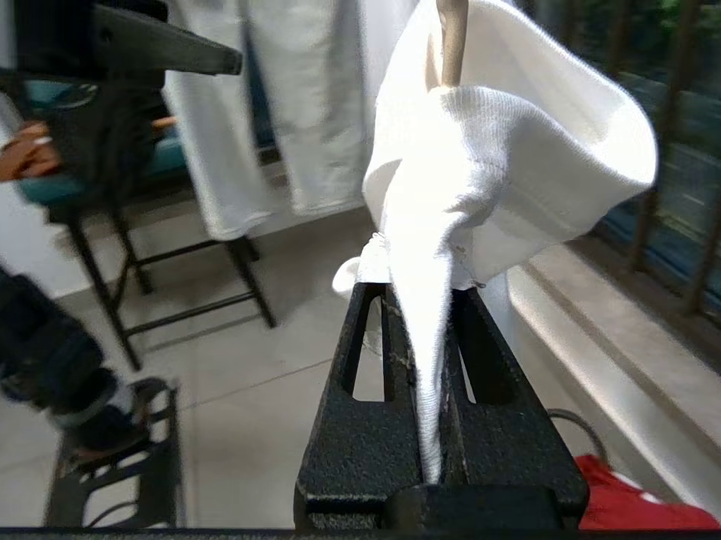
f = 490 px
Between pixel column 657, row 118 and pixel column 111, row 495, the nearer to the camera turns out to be pixel column 111, row 495.
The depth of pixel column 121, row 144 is 1062 mm.
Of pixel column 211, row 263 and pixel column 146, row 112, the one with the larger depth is pixel column 211, row 263.
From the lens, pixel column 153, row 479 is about 562 mm away.
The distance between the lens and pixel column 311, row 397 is 1242 mm.
